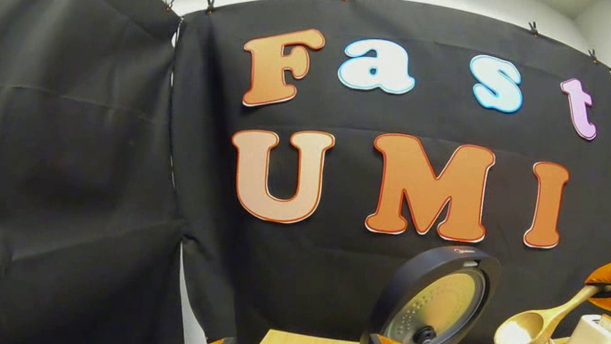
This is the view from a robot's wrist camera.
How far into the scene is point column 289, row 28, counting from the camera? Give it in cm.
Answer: Around 90.8 cm.
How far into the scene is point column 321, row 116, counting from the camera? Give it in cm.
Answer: Around 85.4 cm.
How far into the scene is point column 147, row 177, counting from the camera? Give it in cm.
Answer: Around 80.3 cm.
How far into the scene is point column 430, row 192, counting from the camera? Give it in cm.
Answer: Around 75.8 cm.
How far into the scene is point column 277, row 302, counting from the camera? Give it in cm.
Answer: Around 88.2 cm.
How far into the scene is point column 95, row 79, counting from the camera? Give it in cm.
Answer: Around 57.7 cm.
